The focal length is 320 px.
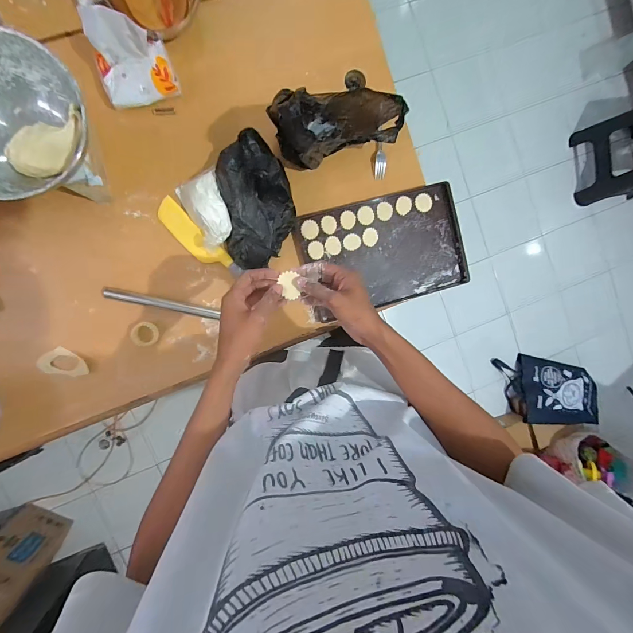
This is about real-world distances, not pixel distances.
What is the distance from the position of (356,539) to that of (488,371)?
164.4 cm

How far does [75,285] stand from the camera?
2.207ft

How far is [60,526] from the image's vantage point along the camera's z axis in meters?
1.301

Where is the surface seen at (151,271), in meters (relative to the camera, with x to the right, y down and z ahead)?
(-0.354, -0.096, 0.692)

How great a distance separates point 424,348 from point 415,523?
4.776 ft

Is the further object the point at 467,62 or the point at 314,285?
the point at 467,62

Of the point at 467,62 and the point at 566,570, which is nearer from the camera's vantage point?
the point at 566,570

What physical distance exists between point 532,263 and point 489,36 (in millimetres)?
1110

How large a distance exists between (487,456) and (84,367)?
756mm

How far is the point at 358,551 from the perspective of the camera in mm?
246

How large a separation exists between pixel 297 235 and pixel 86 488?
4.737 ft

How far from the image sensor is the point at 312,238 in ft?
2.388

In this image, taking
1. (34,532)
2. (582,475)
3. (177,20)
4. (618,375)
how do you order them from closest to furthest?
(177,20)
(34,532)
(582,475)
(618,375)

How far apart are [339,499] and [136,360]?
1.855 feet

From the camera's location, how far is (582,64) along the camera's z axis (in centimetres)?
143.0

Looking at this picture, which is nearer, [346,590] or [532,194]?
[346,590]

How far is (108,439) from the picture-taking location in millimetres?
1370

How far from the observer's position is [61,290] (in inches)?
26.35

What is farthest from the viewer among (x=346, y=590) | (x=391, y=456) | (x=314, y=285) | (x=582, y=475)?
(x=582, y=475)

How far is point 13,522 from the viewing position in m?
1.255

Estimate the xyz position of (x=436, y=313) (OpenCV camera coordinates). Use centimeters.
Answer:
(58.8, -1.6, 159.1)

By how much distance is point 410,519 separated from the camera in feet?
0.877

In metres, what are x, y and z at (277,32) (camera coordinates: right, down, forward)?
(-0.087, -0.625, 0.712)
